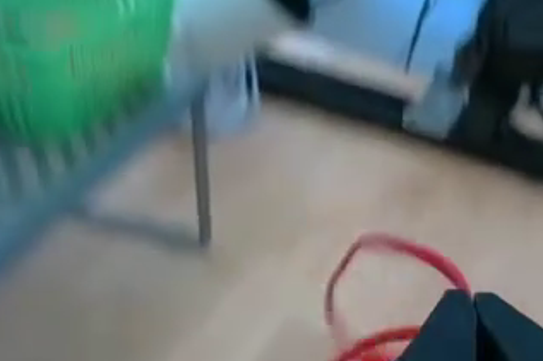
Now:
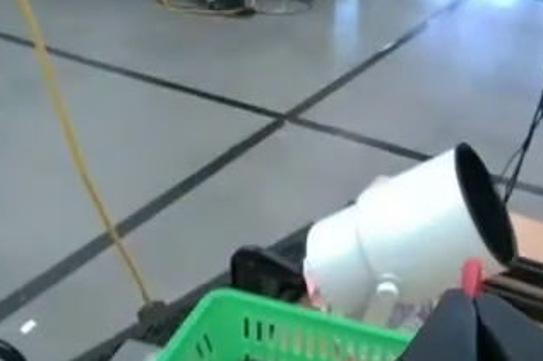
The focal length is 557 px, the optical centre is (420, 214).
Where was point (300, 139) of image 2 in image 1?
hidden
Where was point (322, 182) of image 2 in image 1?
hidden
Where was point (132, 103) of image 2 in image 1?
hidden
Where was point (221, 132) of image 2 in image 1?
hidden
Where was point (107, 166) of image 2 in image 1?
hidden
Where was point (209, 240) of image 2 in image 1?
hidden
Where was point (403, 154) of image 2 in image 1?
hidden
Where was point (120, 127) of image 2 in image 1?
hidden
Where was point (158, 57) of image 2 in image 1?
out of view
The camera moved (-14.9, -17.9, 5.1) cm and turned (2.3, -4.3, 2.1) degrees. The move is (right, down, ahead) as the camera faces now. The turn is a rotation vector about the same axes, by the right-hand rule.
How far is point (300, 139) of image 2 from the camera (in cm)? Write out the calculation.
In image 1: hidden, so can't triangulate
Depth by eye ≈ 257.3 cm
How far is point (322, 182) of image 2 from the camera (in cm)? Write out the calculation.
In image 1: hidden, so can't triangulate
Depth by eye ≈ 230.5 cm
